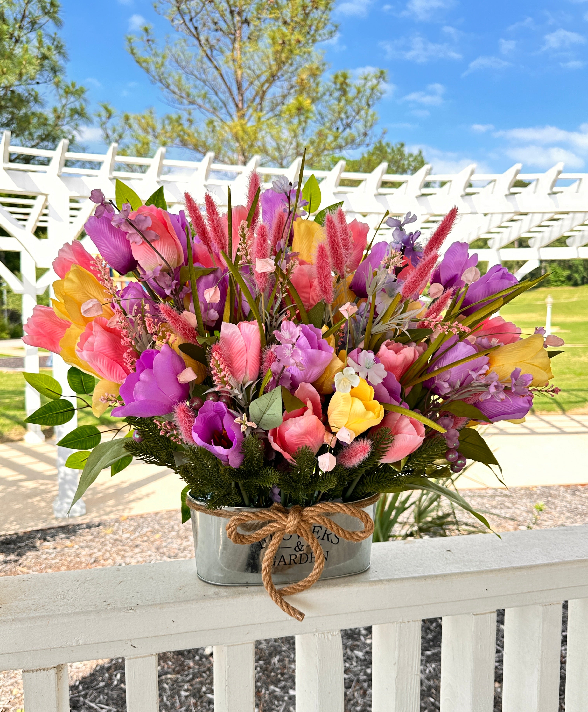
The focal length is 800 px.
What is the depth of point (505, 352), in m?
0.92
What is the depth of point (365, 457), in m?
0.84
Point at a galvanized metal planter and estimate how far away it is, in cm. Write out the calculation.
Pixel: (286, 558)
Opposite edges: (196, 551), (370, 551)
Size in the image = 370 - 196 = 174 px
Actual size ≈ 21.0 cm
Depth = focal length · actual size / size in the image = 800 · 21.0 / 174 = 96.6 cm
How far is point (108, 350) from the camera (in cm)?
84.6
